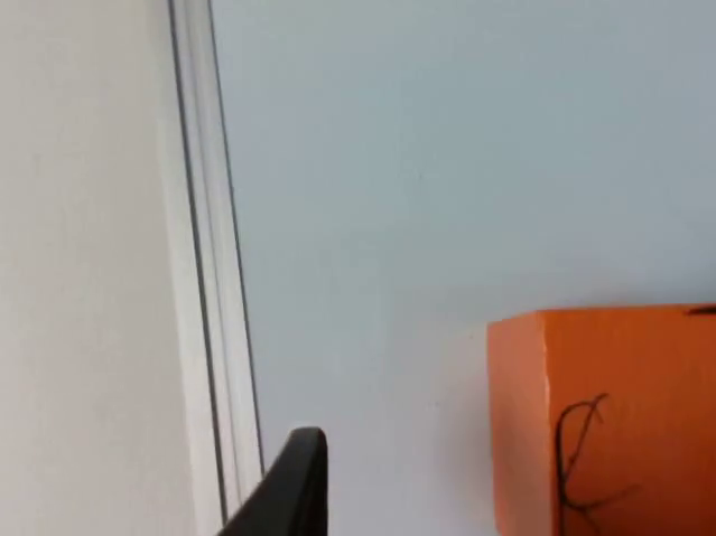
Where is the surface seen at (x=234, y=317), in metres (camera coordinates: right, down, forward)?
(-0.032, 0.013, 0.180)

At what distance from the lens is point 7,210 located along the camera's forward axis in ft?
0.616

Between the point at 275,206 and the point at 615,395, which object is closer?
the point at 615,395

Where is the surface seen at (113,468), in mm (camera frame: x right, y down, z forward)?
(-63, 52, 178)

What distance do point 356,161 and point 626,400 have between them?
0.095m

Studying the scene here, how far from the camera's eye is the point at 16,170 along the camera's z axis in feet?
0.622

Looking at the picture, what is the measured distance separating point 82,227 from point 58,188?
13 millimetres

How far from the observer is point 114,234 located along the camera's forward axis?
0.617ft

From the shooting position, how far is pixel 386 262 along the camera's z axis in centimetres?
18.5

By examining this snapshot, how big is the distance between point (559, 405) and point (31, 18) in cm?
17.6

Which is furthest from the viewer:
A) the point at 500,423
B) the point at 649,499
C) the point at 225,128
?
the point at 225,128

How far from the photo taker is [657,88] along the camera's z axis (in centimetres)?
19.7

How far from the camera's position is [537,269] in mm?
187

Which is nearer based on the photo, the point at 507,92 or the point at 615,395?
the point at 615,395

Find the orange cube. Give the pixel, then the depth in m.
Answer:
(606,419), 0.127 m

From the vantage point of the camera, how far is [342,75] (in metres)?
0.192

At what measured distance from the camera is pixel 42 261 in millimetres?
186

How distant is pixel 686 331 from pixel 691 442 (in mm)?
21
